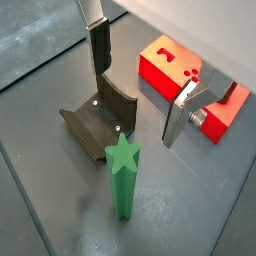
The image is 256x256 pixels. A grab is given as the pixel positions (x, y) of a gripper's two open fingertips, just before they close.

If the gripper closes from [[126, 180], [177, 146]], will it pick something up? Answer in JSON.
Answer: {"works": false, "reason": "finger_hits_object"}

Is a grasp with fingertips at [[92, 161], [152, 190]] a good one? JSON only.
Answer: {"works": true}

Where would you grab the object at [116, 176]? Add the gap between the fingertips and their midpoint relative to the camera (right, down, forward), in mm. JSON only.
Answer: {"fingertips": [[98, 169], [148, 169]], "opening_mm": 56, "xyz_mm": [-2, 36, 177]}

